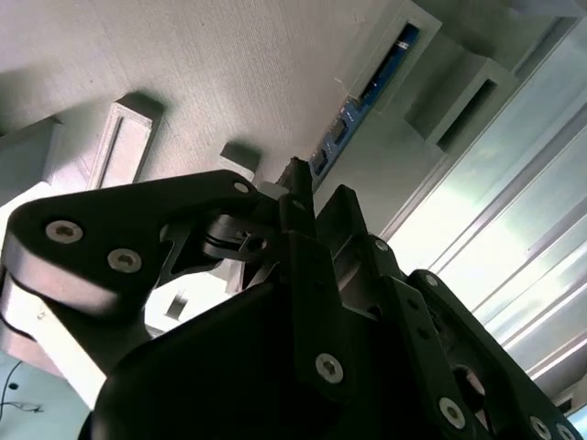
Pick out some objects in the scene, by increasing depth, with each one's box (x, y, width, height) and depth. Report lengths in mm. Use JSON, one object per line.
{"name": "gray rectangular block", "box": [405, 50, 110, 101], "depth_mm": 129}
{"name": "blue circuit board", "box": [310, 24, 109, 167], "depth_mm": 141}
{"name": "gray rectangular block", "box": [0, 118, 63, 88], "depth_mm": 148}
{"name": "gray rectangular block", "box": [87, 94, 76, 96], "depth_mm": 150}
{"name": "black cable", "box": [3, 402, 40, 11], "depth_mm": 1526}

